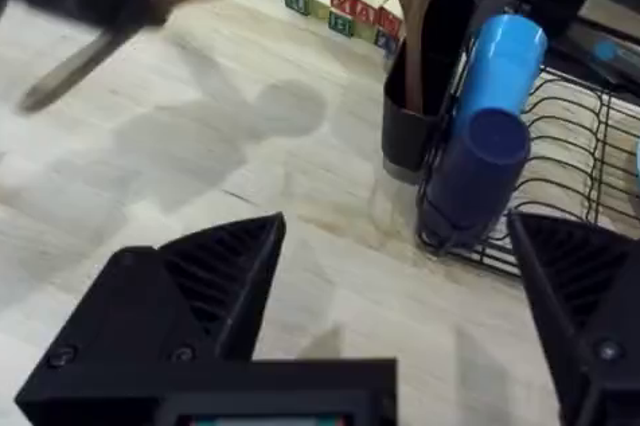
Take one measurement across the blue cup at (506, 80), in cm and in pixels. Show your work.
True span ~ 6.9 cm
Edge pixels: (468, 68), (531, 89)
Span in the image = sqrt((531 - 468)**2 + (89 - 68)**2) = 66 px
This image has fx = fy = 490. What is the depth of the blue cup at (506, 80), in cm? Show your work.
Depth = focal length * true span / span in the image = 490 * 6.9 / 66 = 51.2 cm
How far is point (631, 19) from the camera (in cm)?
182.2
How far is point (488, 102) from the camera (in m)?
0.48
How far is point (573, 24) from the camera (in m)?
1.75
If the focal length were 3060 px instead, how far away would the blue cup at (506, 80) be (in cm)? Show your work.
Depth = focal length * true span / span in the image = 3060 * 6.9 / 66 = 319.9 cm
